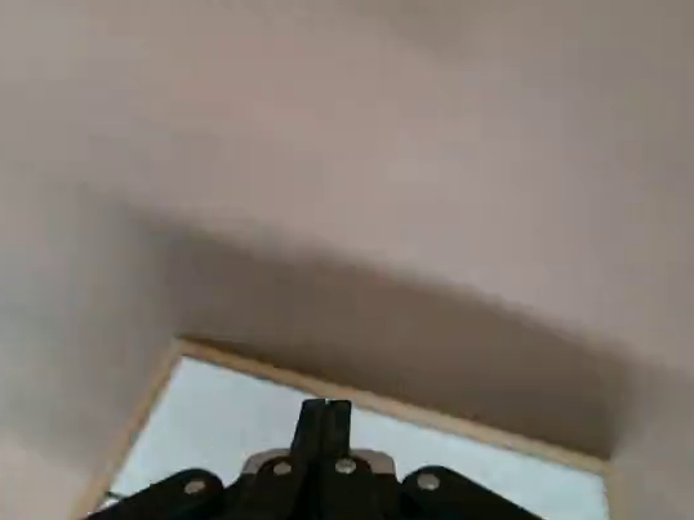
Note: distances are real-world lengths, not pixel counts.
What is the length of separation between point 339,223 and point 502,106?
4.01 inches

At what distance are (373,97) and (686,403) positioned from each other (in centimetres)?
27.2

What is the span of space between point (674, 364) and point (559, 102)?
0.18 meters

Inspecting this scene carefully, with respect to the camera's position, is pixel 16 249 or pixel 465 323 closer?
pixel 465 323

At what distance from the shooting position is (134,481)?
28.6 cm

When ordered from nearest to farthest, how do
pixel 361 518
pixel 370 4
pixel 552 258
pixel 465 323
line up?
pixel 361 518 → pixel 370 4 → pixel 552 258 → pixel 465 323

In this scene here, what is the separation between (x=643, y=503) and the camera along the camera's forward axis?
1.279 feet

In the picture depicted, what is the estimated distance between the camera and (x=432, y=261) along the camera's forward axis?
0.27m

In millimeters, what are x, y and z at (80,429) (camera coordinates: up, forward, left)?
(-161, 484, 254)

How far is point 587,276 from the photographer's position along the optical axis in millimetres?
258

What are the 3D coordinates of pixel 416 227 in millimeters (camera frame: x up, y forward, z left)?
(17, 259, -36)

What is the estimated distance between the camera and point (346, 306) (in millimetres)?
307

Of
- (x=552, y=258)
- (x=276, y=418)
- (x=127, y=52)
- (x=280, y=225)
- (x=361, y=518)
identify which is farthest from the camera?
(x=276, y=418)

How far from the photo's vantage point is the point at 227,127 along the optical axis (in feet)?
0.80

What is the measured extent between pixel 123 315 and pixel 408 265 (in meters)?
0.21

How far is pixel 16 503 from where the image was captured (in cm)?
66.2

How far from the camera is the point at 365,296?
298mm

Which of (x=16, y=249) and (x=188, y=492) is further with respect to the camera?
(x=16, y=249)

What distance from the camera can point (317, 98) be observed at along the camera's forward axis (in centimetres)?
22.4

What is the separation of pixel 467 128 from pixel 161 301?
0.23 metres

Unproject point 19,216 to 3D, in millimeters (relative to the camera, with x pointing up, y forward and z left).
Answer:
(27, 312, 203)

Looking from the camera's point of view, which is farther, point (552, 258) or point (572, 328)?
point (572, 328)

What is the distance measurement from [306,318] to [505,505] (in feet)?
0.77
